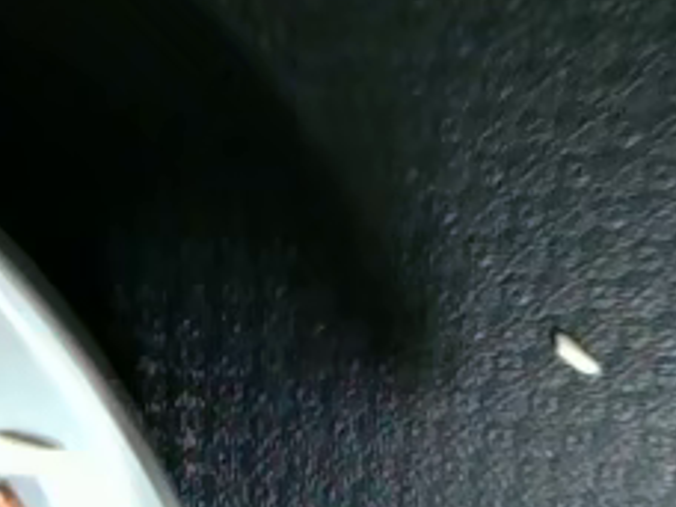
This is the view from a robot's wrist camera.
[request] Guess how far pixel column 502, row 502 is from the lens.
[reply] The depth is 0.119m.
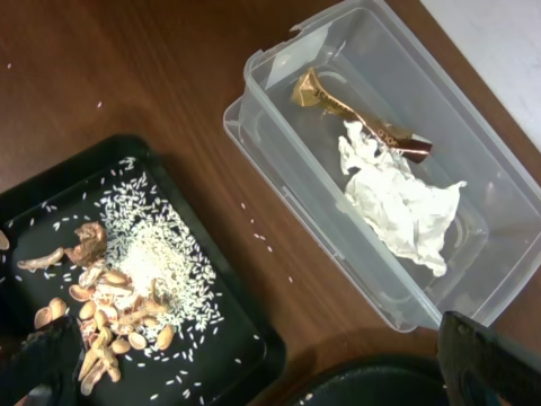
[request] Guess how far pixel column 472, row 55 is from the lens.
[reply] The depth is 0.535m.
